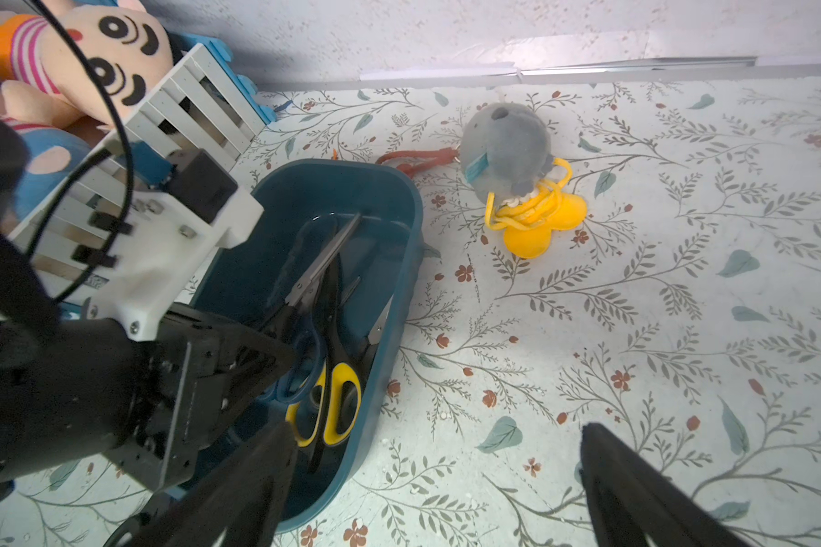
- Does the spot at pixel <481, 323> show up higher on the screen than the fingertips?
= yes
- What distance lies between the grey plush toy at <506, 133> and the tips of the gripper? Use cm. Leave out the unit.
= 22
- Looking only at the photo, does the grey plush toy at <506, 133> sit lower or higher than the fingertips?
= higher
